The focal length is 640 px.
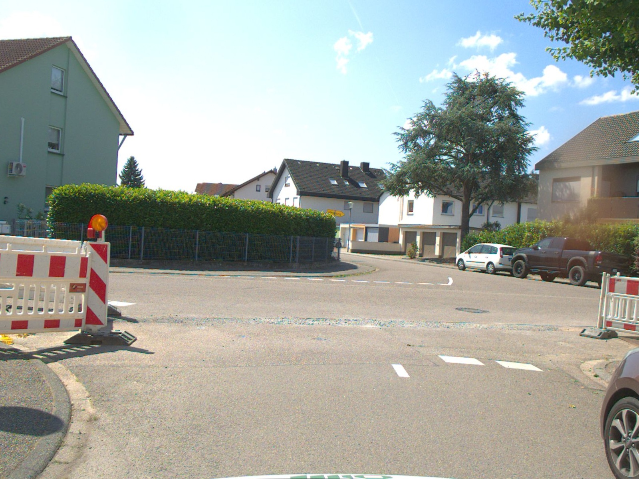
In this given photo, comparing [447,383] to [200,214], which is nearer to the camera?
[447,383]

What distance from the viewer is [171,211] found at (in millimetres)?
22586

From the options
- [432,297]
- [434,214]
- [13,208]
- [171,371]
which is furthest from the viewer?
[434,214]

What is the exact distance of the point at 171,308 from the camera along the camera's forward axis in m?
11.4

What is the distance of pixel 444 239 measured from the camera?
53631mm

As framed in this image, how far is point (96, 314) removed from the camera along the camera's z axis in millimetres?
8240

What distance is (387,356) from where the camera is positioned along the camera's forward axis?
8.16 meters

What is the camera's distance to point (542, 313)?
46.9ft

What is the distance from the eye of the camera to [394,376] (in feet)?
22.9

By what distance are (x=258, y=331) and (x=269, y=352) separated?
1532 millimetres

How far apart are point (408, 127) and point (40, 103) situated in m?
26.8

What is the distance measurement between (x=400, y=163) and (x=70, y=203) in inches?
1152

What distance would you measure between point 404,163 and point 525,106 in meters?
8.98

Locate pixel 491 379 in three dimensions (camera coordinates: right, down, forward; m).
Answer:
(1.94, 1.51, 7.36)

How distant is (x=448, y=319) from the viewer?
12.3 m

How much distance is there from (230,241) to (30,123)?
1211 cm

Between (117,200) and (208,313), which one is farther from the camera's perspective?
(117,200)

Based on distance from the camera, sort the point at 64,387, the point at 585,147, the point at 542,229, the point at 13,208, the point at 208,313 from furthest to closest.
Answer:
the point at 585,147 > the point at 542,229 > the point at 13,208 > the point at 208,313 > the point at 64,387

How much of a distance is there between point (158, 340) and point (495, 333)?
5714 millimetres

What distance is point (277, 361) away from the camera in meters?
7.54

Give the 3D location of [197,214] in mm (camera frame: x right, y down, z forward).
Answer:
(-4439, -860, 23320)

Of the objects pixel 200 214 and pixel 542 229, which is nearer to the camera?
pixel 200 214

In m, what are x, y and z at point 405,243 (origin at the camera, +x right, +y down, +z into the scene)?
(7.88, 0.34, 59.06)
